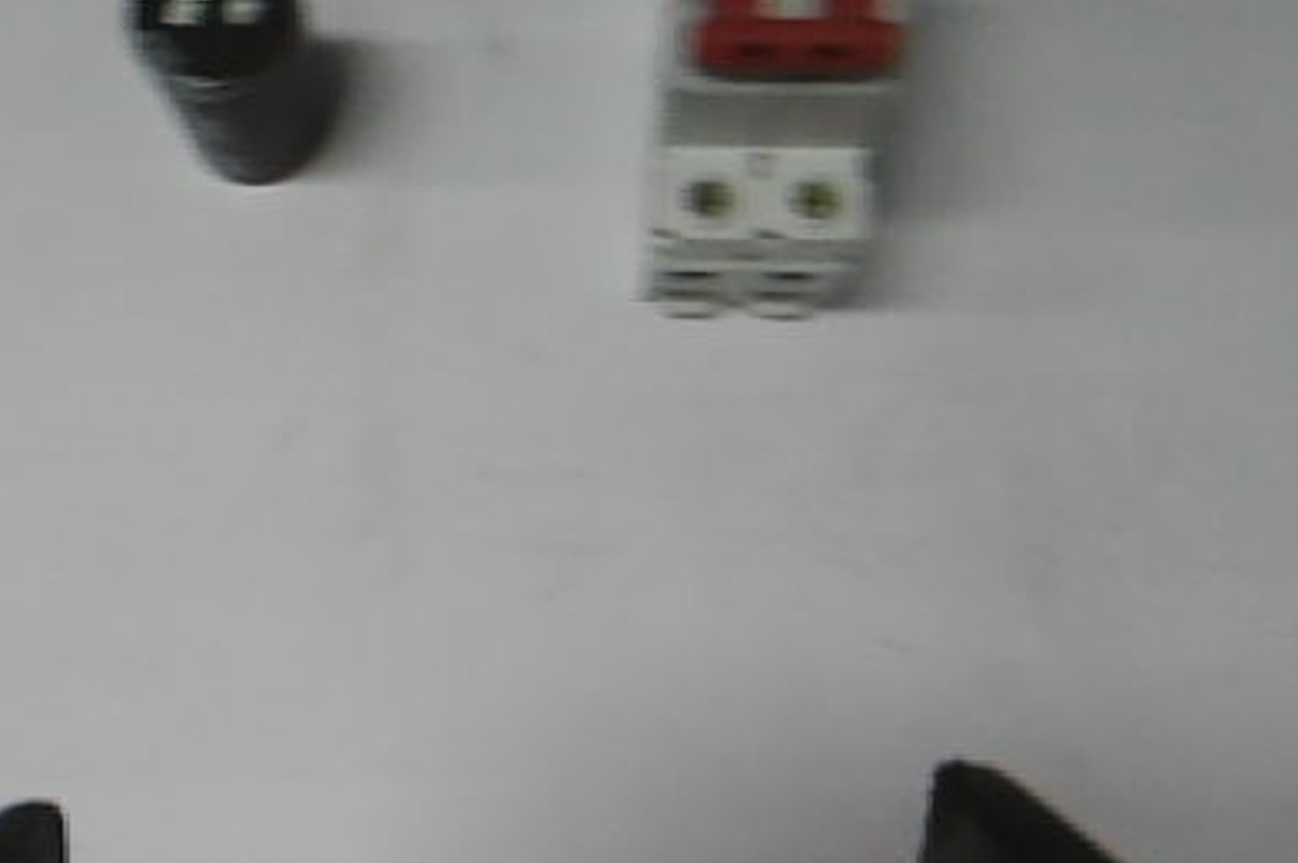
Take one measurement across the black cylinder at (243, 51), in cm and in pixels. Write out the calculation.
Real span ≈ 2.6 cm
Edges: (168, 90), (304, 21)
Span in the image = √((304 - 168)² + (90 - 21)²) = 153 px
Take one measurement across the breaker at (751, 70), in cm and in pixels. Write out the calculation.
Real span ≈ 3.6 cm
Edges: (665, 62), (897, 84)
Span in the image = √((897 - 665)² + (84 - 62)²) = 233 px
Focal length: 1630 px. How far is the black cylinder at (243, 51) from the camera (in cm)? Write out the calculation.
Depth = focal length · real span / span in the image = 1630 · 2.6 / 153 = 27.7 cm
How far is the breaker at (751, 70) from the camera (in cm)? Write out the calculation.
Depth = focal length · real span / span in the image = 1630 · 3.6 / 233 = 25.2 cm
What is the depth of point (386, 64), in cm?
32.7
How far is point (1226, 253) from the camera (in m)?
0.313
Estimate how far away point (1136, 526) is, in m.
0.302
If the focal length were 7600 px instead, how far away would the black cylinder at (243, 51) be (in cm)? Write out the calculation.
Depth = focal length · real span / span in the image = 7600 · 2.6 / 153 = 129.2 cm
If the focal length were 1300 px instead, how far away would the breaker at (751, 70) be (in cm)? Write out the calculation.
Depth = focal length · real span / span in the image = 1300 · 3.6 / 233 = 20.1 cm
